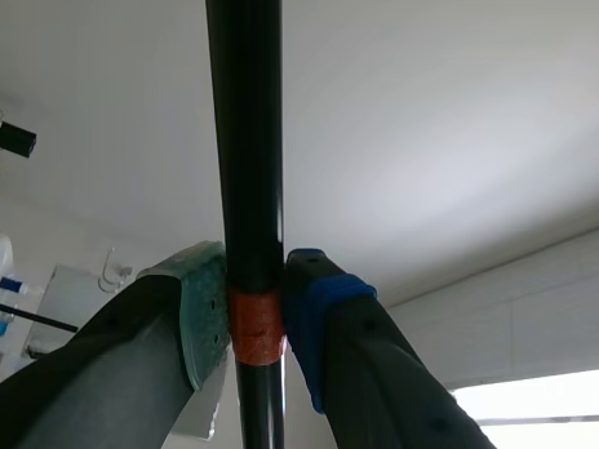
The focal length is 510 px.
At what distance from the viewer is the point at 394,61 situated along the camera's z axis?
1.267 metres

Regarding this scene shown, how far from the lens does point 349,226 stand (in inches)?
79.94

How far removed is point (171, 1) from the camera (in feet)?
4.026

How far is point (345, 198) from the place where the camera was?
1848mm

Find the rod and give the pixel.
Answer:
(248, 136)

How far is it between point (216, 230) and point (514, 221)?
1245 millimetres

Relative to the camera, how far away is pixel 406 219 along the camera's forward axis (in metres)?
1.910

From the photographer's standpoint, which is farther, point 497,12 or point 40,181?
point 40,181

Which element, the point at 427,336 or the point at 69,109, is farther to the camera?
the point at 427,336

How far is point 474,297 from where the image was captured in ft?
6.981

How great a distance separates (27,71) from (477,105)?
1312mm

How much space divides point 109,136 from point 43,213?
3.029 ft

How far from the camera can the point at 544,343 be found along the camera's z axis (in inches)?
67.20

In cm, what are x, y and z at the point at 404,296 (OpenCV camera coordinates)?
(53.5, 36.6, 255.5)

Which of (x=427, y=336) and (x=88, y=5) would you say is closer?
(x=88, y=5)

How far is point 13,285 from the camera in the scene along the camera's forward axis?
2.266m

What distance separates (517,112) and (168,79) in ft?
3.173

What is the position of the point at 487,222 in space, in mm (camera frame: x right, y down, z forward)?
(677, -6, 1813)
